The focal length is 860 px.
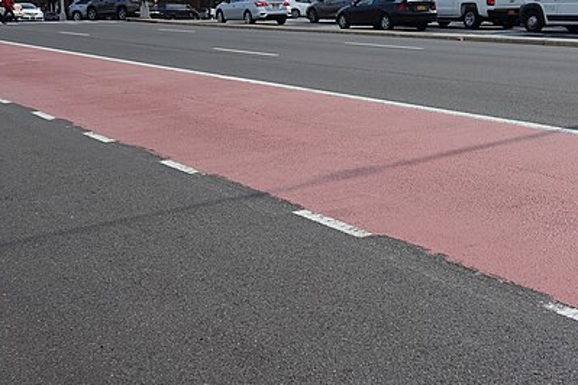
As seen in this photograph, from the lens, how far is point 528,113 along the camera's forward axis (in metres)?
10.1

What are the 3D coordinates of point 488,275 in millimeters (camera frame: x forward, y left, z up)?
(4753, -1101, -457)

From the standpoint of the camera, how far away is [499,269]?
484 cm

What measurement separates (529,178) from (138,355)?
13.2ft

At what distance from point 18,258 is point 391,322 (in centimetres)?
248

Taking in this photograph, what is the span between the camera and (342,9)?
119 ft

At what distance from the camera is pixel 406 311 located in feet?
14.1

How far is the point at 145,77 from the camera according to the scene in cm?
1558

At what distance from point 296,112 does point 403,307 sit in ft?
21.9

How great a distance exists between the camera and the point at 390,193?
6.61 metres

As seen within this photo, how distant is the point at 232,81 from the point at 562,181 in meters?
8.45

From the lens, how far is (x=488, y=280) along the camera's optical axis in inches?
184

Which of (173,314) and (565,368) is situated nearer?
(565,368)

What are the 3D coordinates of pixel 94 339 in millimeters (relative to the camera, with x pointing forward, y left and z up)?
(4170, 905, -682)

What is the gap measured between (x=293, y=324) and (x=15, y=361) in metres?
1.26

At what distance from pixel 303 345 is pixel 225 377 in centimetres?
43

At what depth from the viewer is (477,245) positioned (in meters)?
5.28

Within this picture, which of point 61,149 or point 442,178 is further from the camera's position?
point 61,149

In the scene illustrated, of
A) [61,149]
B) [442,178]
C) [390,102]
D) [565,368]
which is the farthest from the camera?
[390,102]

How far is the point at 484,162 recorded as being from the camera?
752 cm

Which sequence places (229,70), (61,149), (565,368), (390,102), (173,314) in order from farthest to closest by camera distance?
(229,70) > (390,102) > (61,149) > (173,314) > (565,368)

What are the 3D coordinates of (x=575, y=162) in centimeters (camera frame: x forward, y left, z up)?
(739, -249, 26)

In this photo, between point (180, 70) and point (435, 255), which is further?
point (180, 70)
